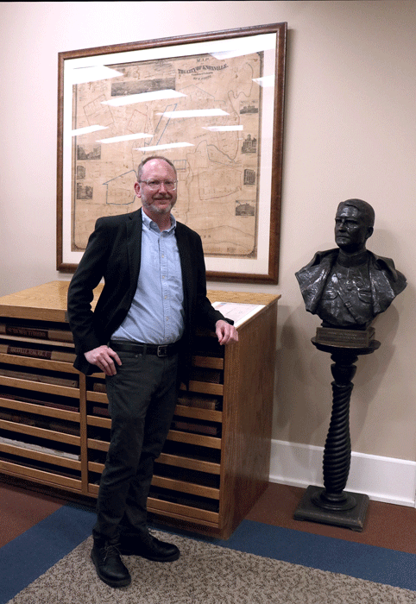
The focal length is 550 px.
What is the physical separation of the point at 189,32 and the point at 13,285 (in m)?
1.95

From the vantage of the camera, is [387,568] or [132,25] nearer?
[387,568]

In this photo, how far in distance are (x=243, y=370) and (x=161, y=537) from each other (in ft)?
2.76

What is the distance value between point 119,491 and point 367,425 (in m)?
1.42

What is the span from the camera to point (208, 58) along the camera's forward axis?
299cm

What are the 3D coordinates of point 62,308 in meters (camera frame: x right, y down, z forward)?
(-0.70, 0.03, 2.64)

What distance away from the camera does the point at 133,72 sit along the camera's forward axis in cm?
317

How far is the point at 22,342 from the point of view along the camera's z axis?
283cm

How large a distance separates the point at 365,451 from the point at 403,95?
184 cm

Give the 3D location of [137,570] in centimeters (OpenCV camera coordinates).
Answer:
(-29, 111, 226)

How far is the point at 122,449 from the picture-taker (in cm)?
218

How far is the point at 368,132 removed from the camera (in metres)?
2.76

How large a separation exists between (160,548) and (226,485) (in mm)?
380

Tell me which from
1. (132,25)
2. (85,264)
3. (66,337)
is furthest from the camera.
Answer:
(132,25)

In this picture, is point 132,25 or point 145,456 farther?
point 132,25

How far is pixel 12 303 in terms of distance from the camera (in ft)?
9.20

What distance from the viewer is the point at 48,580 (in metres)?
2.16

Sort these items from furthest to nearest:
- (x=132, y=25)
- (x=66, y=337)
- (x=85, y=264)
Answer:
(x=132, y=25) > (x=66, y=337) > (x=85, y=264)

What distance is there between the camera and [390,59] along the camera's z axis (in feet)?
8.84

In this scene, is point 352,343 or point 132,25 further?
point 132,25

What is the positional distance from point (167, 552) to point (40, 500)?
2.76 ft

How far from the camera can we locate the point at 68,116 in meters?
3.35

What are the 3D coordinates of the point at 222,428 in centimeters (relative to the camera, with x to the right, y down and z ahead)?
(6, 55, 240)
